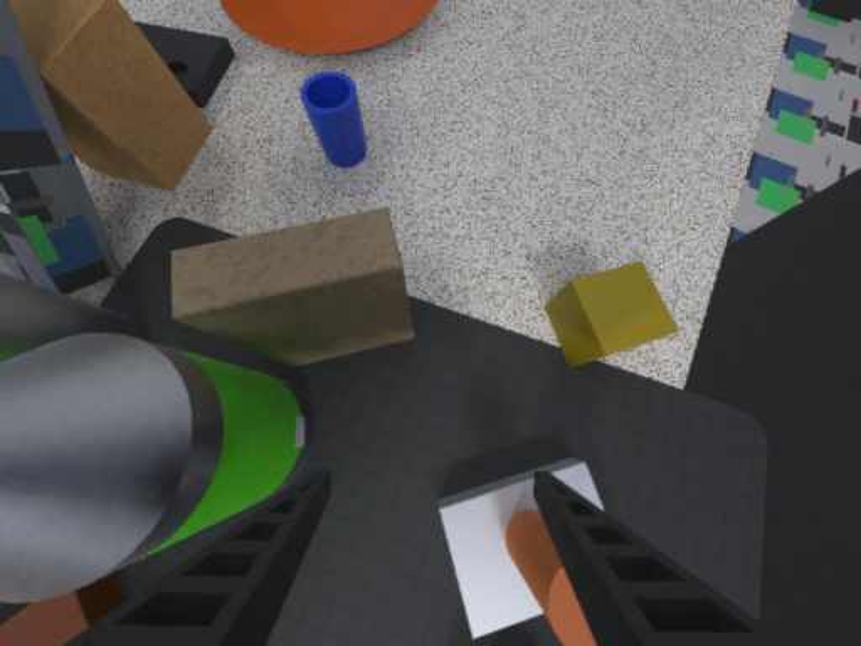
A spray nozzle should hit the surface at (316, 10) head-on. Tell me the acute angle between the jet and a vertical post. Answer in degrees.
0

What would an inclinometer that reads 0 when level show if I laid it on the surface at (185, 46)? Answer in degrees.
0

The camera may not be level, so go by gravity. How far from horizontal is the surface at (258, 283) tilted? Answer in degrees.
0

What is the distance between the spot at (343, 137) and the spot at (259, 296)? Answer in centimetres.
16.0

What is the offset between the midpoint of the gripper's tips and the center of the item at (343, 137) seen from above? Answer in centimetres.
22.7

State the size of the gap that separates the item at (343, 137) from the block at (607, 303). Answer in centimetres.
17.0

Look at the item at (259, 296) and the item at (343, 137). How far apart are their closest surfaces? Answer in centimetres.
11.5

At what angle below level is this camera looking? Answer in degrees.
73

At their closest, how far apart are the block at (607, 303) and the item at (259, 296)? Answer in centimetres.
8.7

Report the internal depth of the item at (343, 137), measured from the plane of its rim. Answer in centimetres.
4.4

